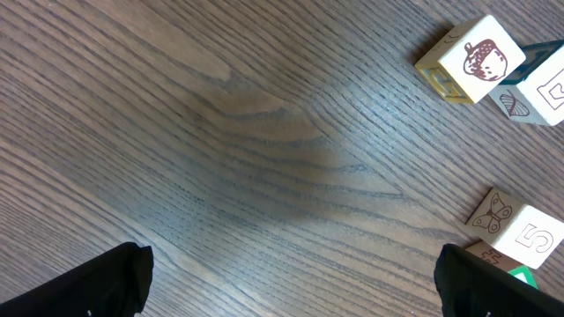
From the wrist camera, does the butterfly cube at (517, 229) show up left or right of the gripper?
Right for the butterfly cube at (517, 229).

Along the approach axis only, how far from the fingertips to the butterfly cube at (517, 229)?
Looks like 2.2in.

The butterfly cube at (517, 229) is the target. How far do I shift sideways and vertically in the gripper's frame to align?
The gripper should go 5.2in right and 1.3in down.

